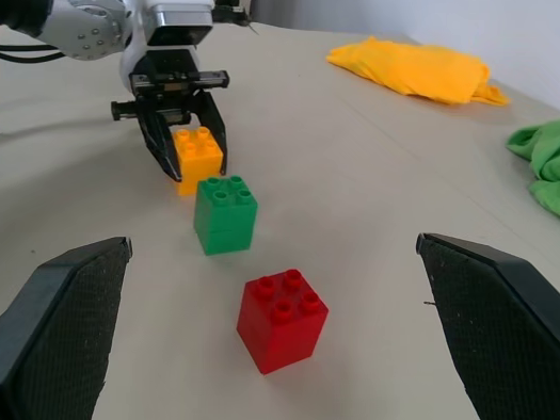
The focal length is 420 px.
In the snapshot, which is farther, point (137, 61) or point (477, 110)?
point (477, 110)

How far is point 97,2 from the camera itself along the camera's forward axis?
1.048 ft

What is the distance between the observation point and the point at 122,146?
35.6 cm

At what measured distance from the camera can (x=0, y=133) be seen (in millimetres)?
338

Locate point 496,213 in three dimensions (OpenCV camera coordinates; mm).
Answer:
(198, 3, 394)

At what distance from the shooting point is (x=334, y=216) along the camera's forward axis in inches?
13.30

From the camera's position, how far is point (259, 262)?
280 millimetres

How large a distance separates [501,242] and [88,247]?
1.150 ft

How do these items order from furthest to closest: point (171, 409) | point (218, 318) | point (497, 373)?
1. point (218, 318)
2. point (171, 409)
3. point (497, 373)

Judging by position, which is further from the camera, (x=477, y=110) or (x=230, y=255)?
(x=477, y=110)

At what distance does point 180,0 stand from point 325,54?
0.478 metres

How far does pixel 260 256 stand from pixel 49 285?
8.61 inches

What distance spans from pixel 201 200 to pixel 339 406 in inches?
5.76

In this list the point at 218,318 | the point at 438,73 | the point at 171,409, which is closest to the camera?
the point at 171,409

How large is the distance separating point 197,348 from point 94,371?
5.72 inches

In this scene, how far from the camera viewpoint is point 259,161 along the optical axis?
0.382m

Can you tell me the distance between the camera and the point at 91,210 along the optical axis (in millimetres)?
287

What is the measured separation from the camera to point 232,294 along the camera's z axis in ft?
0.826

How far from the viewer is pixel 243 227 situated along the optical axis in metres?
0.276

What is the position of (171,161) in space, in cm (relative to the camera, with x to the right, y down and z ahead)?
(-8.2, -3.7, 31.4)

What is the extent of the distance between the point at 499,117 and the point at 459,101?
2.91 inches

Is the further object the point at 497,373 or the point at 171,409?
the point at 171,409

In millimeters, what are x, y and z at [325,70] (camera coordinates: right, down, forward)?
(70, -215, 653)
